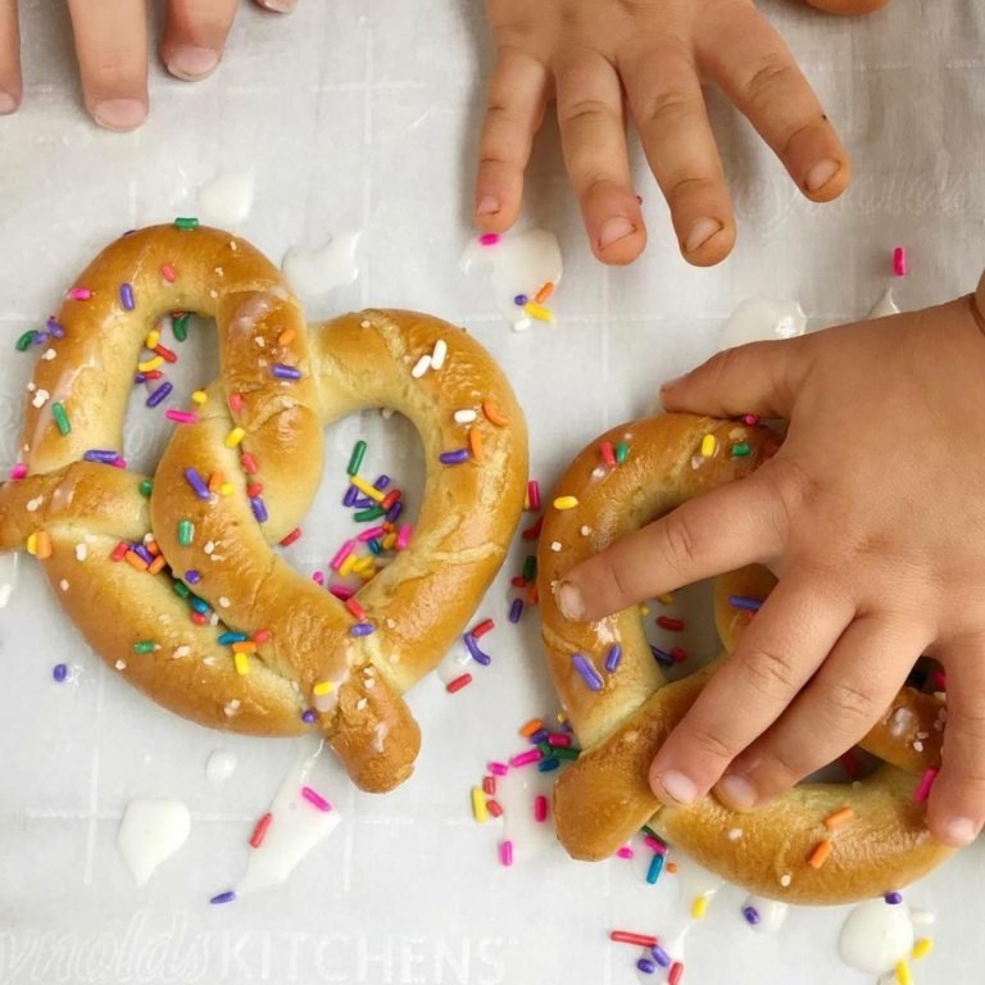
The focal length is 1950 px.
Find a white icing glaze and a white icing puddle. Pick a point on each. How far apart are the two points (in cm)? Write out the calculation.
White icing glaze: at (290, 825), depth ≈ 37.9 cm
White icing puddle: at (151, 834), depth ≈ 37.9 cm
Gap in the image plane ≈ 2.7 cm
Depth gap = 37.9 - 37.9 = 0.0 cm
Straight-line distance = √(gap in the image plane² + depth gap²) = √(2.7² + 0.0²) = 2.7 cm
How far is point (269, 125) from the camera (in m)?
0.413
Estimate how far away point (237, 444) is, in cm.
37.5
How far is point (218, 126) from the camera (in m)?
0.414
